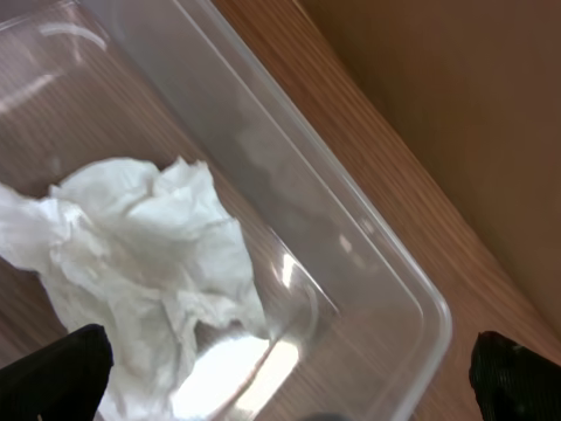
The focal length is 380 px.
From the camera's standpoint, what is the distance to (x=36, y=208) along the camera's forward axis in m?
0.208

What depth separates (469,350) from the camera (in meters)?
0.317

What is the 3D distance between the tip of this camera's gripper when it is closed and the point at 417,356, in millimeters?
124

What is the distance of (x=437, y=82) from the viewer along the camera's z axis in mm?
278

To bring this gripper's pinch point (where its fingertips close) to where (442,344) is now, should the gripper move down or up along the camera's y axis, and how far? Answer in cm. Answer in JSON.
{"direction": "down", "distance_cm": 3.5}

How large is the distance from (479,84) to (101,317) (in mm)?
281

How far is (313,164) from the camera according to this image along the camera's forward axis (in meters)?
0.199

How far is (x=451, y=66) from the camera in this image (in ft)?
0.858

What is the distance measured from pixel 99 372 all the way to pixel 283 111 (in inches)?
5.57

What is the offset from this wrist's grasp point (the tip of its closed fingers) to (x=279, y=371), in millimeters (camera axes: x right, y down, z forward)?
(-2, 74, 160)

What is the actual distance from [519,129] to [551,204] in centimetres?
6.6

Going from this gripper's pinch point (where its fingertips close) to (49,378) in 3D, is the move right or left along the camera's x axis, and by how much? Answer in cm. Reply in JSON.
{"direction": "left", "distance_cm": 4.6}

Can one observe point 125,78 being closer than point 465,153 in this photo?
Yes

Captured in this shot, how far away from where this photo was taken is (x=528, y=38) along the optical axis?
21.7cm

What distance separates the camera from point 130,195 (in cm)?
23.1

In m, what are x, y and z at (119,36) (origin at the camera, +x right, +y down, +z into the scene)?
(-0.106, -0.114, 0.252)

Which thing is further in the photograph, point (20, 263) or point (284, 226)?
point (284, 226)

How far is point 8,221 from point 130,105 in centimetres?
10.1

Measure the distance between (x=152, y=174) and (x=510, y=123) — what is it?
24.4cm

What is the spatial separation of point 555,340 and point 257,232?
0.318 meters

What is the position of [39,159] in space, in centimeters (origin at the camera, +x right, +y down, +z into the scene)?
(-14.4, -3.0, 23.0)

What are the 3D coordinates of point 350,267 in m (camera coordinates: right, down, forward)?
(0.043, 0.035, 0.236)

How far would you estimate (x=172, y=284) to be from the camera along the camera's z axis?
228 millimetres

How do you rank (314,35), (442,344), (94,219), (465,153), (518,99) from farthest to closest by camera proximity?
(314,35) > (465,153) > (518,99) > (94,219) > (442,344)

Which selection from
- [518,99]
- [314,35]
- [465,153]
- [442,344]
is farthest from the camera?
[314,35]

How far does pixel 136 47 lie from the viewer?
24.8cm

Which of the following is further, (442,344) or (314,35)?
(314,35)
